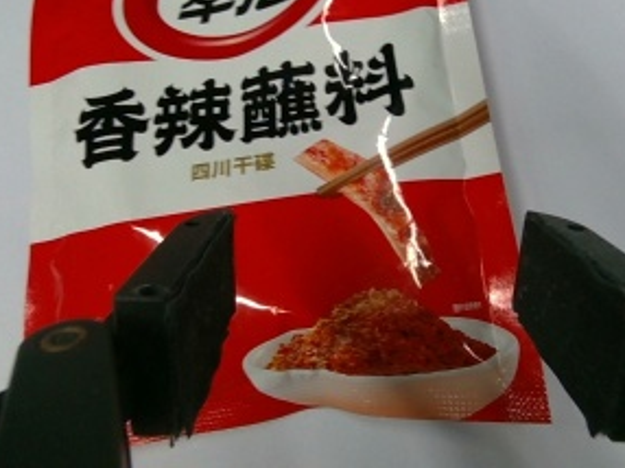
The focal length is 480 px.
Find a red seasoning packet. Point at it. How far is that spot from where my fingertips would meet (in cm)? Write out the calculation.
Where the fingertips would meet: at (367, 233), depth: about 11.2 cm
Red seasoning packet: at (243, 66), depth: about 15.9 cm
Ahead = object depth - fingertip depth = 15.9 - 11.2 = 4.7 cm
Right of the fingertips: about -3.8 cm
Down from the fingertips: about -5.3 cm
Straight-line distance = sqrt(ahead^2 + right^2 + down^2) = sqrt(4.7^2 + (-3.8)^2 + (-5.3)^2) = 8.0 cm
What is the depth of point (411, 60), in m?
0.149
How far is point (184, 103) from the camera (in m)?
0.158
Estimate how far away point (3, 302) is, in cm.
16.1
